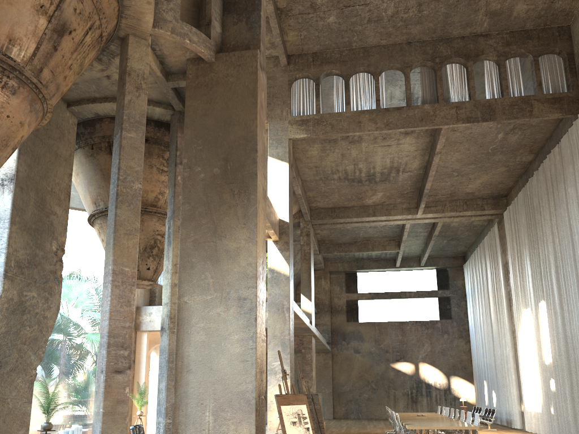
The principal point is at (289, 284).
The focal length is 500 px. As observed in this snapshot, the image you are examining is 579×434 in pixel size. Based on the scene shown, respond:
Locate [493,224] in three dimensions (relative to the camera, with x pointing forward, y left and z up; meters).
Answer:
(22.60, -9.30, 2.74)

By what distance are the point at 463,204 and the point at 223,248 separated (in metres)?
16.4

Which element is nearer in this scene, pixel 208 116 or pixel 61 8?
pixel 61 8

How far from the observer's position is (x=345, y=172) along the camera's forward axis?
712 inches

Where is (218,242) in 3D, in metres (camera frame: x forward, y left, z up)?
(6.73, 0.96, 0.57)

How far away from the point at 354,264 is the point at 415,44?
16.8 m

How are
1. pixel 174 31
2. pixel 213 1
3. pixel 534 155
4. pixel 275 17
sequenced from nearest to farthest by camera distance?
pixel 174 31
pixel 213 1
pixel 275 17
pixel 534 155

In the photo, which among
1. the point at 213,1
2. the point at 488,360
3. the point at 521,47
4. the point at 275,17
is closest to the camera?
the point at 213,1

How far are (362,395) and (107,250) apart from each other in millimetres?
24500

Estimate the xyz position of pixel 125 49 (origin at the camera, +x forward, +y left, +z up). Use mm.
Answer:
(6747, 2230, 3189)

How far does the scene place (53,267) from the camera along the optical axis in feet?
26.4

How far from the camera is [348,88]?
572 inches

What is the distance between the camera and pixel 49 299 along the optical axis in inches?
308

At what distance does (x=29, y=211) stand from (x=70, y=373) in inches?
1794

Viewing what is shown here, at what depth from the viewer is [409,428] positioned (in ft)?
38.0

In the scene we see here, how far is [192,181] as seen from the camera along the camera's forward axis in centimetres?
698

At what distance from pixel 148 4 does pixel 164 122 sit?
9.30ft

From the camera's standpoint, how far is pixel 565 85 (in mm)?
13939

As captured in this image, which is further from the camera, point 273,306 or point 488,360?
point 488,360

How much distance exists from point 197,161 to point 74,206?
5561mm

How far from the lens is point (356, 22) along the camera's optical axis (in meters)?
13.8

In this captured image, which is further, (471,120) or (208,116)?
(471,120)

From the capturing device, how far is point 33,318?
24.7 feet
